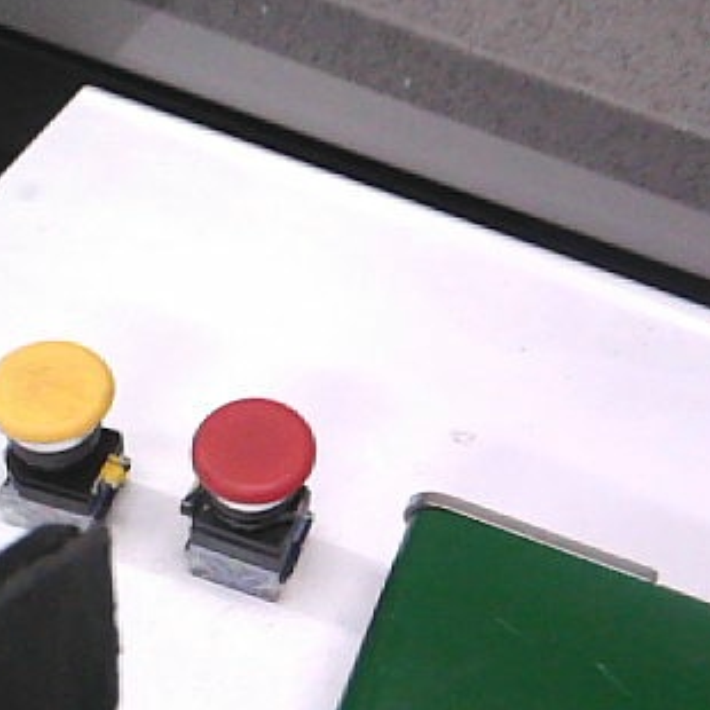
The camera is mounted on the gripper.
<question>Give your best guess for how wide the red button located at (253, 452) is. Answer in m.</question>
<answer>I'd put it at 0.037 m.</answer>
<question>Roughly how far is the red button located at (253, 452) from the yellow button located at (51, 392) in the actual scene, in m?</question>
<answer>About 0.064 m.</answer>
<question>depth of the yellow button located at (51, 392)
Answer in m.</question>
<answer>Depth: 0.348 m.</answer>
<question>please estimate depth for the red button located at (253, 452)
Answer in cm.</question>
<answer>35.0 cm, roughly.</answer>
